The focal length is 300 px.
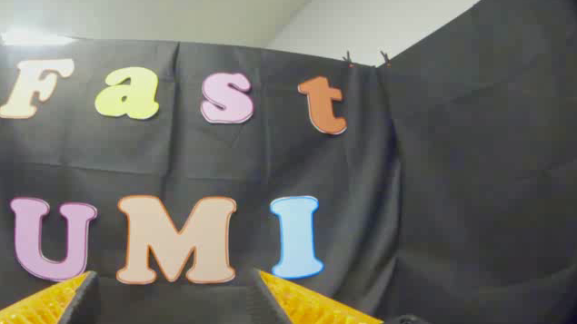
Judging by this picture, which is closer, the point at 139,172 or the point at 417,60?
the point at 139,172

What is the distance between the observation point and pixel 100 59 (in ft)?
3.09

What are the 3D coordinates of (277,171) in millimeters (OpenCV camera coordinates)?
(-36, 38, 1013)

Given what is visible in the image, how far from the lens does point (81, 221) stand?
0.72 metres

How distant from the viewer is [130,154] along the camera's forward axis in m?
0.86

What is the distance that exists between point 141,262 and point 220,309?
293 mm

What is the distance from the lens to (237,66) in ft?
3.75

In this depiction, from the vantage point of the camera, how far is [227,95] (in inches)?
41.42

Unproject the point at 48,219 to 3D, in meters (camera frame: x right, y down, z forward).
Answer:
(-0.718, 0.216, 0.683)

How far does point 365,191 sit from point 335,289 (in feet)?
1.29

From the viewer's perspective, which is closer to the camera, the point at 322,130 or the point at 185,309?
the point at 185,309

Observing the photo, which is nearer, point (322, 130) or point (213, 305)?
point (213, 305)

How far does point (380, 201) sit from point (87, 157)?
1.03 meters

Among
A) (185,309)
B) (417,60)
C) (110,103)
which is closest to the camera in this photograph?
(185,309)

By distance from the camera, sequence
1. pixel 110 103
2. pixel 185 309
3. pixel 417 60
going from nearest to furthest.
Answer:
pixel 185 309 < pixel 110 103 < pixel 417 60

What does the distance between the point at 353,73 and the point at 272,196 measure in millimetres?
729

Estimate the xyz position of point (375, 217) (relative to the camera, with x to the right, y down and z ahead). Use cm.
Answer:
(32.7, 21.9, 103.3)

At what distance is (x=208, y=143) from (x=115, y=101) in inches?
14.97

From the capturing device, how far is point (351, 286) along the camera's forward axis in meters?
0.93

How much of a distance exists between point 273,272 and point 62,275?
0.66 meters

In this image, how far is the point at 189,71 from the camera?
1.06m

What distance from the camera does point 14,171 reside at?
0.68 metres

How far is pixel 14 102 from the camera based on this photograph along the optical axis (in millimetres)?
736
